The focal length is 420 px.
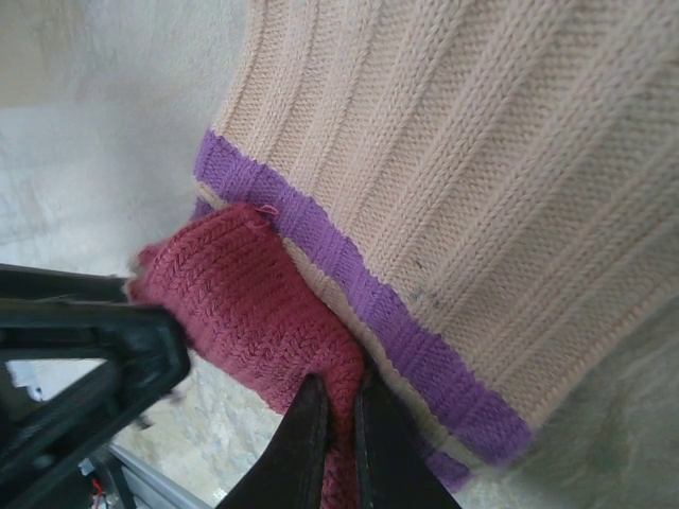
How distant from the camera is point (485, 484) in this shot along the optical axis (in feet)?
0.288

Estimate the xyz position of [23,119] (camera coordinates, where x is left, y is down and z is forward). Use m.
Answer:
(0.180, -0.076, 0.238)

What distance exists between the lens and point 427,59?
0.065 metres

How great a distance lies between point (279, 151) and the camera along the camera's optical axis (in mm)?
86

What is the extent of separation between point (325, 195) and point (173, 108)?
0.071m

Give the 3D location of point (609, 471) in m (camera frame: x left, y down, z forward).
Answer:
(-0.045, 0.036, 0.069)

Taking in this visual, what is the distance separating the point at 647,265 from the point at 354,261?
4.6 centimetres

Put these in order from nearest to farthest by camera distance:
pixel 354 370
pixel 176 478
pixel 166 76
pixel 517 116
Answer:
pixel 517 116, pixel 354 370, pixel 166 76, pixel 176 478

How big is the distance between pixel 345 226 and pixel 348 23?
3.6 centimetres

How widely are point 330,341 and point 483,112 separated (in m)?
0.049

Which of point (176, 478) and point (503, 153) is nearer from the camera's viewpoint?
point (503, 153)

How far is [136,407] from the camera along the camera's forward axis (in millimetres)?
84

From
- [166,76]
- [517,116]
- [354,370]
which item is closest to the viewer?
[517,116]

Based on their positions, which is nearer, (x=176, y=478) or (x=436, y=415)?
(x=436, y=415)

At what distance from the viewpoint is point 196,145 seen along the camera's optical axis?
0.405 ft

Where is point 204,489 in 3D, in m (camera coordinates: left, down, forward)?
(0.071, 0.127, 0.222)

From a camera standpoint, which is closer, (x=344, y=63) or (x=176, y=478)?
(x=344, y=63)

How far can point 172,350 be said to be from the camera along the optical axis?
8.6cm

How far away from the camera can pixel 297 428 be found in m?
0.065

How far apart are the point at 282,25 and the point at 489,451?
0.087m

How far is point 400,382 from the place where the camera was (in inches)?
3.15

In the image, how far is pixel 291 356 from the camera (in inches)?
3.18
